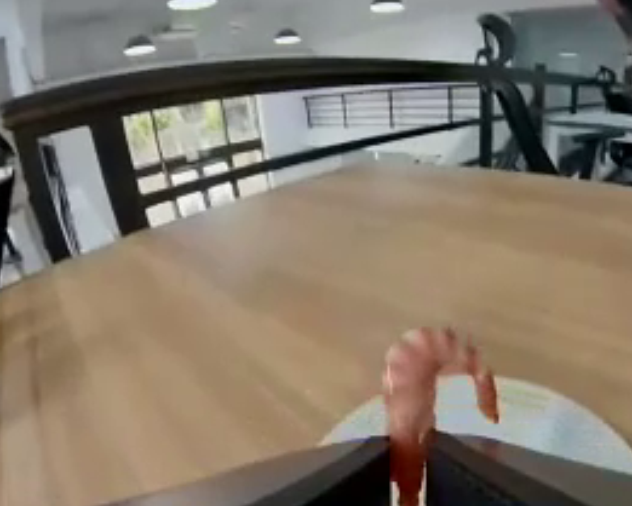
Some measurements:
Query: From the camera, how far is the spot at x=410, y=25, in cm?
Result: 642.0 cm from the camera.
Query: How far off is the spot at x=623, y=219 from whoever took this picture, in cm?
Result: Roughly 37.8 cm.
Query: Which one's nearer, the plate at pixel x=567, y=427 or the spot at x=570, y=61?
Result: The plate at pixel x=567, y=427 is the nearer one.
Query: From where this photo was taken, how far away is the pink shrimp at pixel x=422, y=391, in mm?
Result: 101 mm from the camera.
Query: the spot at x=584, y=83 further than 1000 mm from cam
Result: yes
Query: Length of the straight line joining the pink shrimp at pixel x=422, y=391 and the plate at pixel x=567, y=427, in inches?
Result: Approximately 4.6 in.
